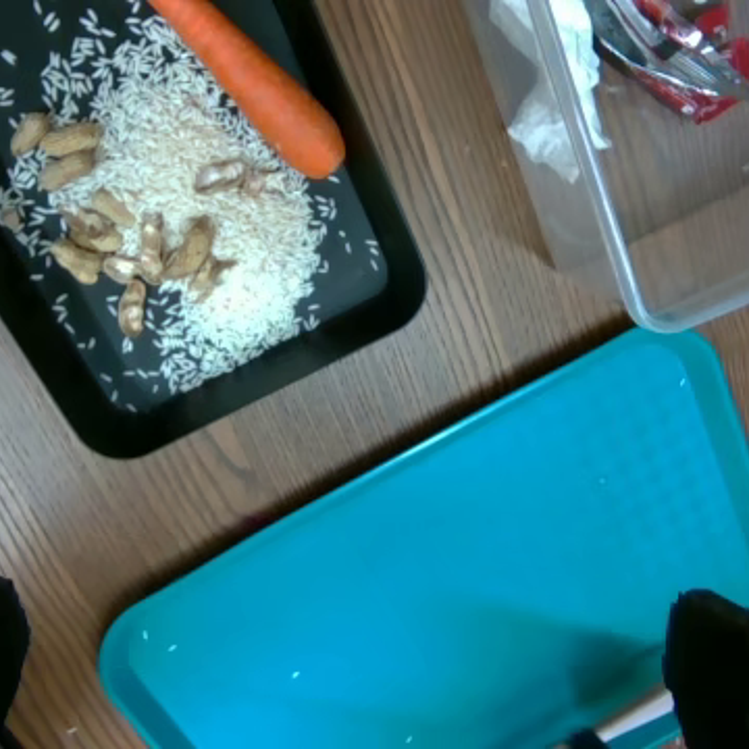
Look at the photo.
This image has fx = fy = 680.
gap between jaw tips and the black tray at column 130, row 417? Roughly is fine. Answer in a sentence.

I'd put it at 11 in.

distance from fingertips to the teal tray at column 435, row 614? Roughly is fine. Answer in a sentence.

The teal tray at column 435, row 614 is 14 in away.

How big is the sideways gap from the hand to the carrot, and which way? Roughly is fine. Tell me briefly.

Maybe 1 in left.

quick one: wrist camera frame, up or down for the fingers to point at the carrot
Tell me briefly.

Up, in the image.

how far ahead along the gripper direction is the carrot
Roughly is fine. Answer in a sentence.

I'd say 10 in.

